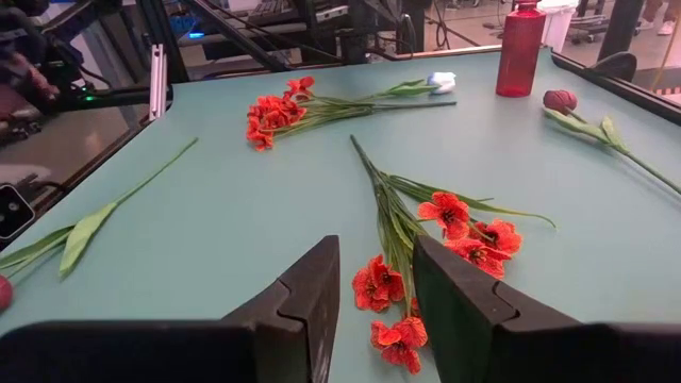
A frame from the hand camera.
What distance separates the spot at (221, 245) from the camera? about 12 in
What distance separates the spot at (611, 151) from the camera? about 15 in
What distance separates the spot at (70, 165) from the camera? about 20 in
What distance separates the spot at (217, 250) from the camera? about 12 in
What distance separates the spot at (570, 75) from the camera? about 24 in
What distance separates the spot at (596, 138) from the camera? about 16 in
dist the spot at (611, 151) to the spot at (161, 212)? about 20 in
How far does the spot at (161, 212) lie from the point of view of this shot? about 14 in
